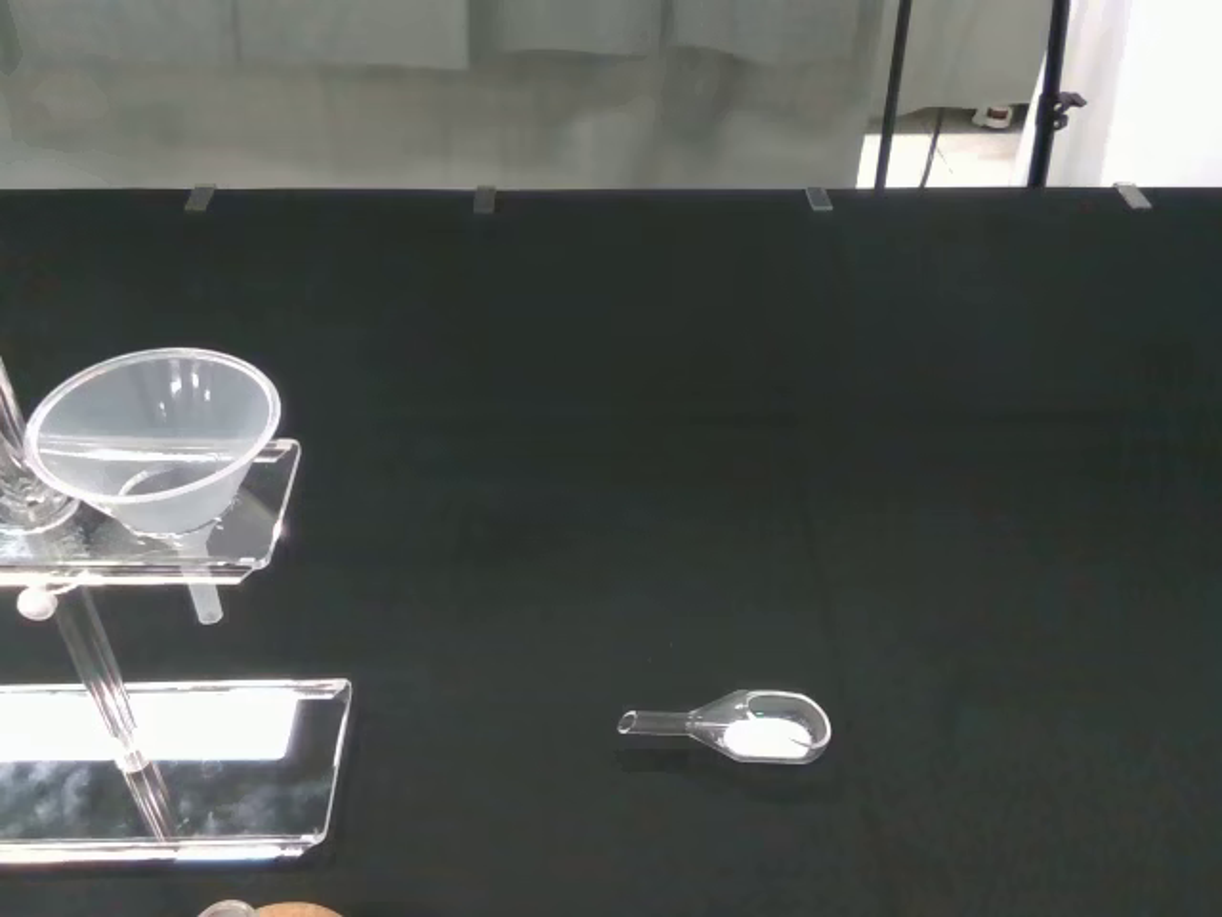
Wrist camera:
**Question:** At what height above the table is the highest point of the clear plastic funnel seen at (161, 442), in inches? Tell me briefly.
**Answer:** It reaches 8.6 in.

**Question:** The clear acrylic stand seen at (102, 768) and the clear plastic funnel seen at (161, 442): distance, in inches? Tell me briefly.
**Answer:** 7.8 in

